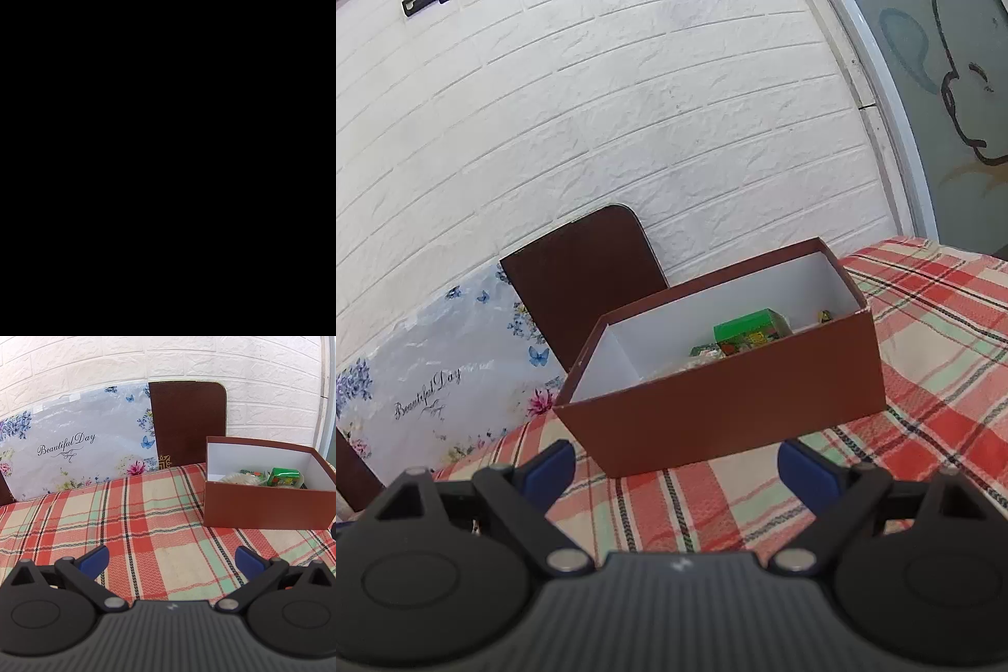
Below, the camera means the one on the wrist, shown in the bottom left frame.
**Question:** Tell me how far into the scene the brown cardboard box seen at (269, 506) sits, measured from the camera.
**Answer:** Approx. 11.3 inches

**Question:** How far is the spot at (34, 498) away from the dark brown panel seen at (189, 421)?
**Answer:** Approx. 19.8 inches

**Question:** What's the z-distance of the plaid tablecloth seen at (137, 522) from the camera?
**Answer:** Approx. 14.4 inches

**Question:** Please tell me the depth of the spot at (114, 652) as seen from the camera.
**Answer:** Approx. 1.5 inches

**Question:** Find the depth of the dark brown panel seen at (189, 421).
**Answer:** Approx. 18.5 inches

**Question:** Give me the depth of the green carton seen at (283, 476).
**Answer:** Approx. 13.3 inches

